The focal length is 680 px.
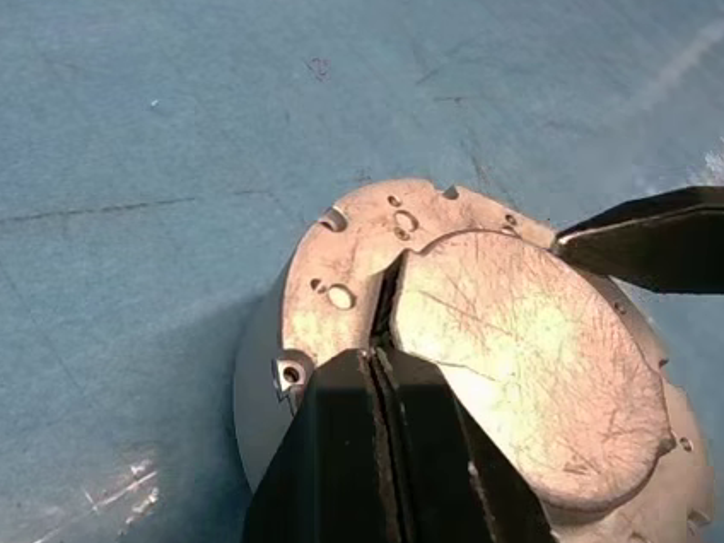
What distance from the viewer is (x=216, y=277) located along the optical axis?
15.5cm

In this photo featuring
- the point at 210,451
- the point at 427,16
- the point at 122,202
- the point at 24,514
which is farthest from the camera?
the point at 427,16

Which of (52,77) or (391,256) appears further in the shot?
(52,77)

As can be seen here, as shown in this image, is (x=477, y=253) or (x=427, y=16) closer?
(x=477, y=253)

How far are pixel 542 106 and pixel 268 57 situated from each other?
11.6 centimetres

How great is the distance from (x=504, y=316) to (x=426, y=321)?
0.61 inches

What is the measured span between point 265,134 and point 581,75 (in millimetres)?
171

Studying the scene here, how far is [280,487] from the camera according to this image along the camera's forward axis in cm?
7.0

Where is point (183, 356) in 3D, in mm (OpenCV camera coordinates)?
(-38, 18, 140)

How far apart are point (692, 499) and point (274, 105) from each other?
0.471 feet

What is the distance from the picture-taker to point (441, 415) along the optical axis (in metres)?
0.078

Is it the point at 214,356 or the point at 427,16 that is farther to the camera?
the point at 427,16

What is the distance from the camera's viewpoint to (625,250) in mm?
153

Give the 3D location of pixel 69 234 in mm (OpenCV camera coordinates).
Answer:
(-64, -8, 142)

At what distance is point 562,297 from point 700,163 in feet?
0.740

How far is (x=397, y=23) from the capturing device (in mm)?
253

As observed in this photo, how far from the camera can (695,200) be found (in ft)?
0.494

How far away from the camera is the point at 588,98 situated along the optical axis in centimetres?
29.1

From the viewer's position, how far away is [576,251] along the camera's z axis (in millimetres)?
152

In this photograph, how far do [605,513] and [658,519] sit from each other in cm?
1.4

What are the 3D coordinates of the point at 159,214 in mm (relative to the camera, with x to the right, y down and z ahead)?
(-48, -13, 157)

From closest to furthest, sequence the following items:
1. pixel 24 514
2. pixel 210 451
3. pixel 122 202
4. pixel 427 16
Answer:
pixel 24 514 → pixel 210 451 → pixel 122 202 → pixel 427 16

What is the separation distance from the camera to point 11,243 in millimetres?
134
